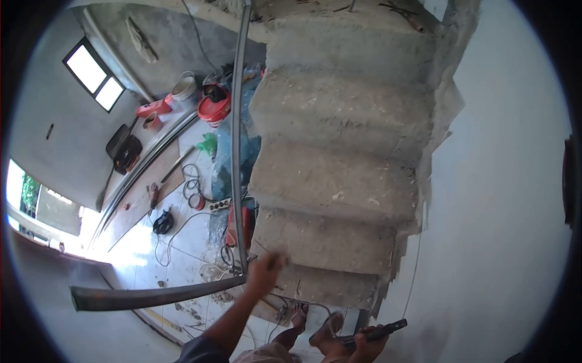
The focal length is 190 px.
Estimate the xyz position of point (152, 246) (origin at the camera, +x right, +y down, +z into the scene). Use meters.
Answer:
(-1.354, 0.617, 1.343)

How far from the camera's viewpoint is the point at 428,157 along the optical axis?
56.8 cm

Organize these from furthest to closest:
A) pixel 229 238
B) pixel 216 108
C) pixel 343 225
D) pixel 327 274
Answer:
pixel 216 108 > pixel 229 238 > pixel 327 274 > pixel 343 225

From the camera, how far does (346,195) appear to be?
71.6 centimetres

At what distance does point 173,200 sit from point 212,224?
0.54 metres

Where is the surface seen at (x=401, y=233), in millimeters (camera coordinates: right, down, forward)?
(503, 239, 736)

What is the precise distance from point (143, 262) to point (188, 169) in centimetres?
112.2

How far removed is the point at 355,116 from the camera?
0.60m

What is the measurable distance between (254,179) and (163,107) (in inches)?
87.25

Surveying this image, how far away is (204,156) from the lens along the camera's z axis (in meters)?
1.59

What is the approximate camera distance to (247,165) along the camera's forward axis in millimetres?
1226

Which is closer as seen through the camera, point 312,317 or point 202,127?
point 312,317

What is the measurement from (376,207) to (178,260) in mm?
1543

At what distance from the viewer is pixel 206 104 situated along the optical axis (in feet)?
4.48

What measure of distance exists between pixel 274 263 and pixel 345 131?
52.5 centimetres

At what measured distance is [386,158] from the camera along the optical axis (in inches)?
30.07

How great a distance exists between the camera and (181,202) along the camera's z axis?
1482 millimetres

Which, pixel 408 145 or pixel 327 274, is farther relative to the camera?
pixel 327 274

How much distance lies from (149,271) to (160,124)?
6.009 ft

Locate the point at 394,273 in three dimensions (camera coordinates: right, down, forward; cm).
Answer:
(46.6, 42.0, 69.2)

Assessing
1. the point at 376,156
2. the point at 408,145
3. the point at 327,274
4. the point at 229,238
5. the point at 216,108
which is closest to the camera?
the point at 408,145

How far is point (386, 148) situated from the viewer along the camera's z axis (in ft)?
2.34

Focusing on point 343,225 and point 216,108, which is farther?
point 216,108
